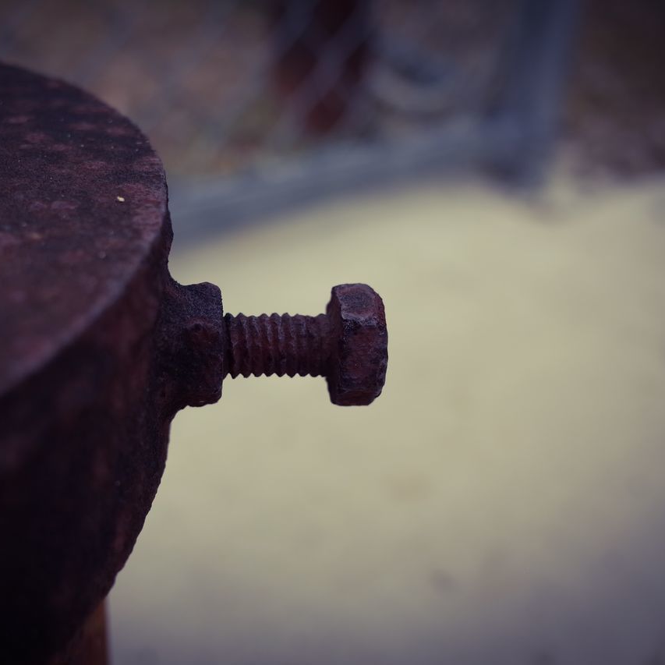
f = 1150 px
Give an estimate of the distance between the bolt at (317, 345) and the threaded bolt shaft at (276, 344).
0.007 m
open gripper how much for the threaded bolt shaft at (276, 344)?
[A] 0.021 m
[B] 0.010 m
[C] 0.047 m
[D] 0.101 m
[B]
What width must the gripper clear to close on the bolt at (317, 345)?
0.018 m
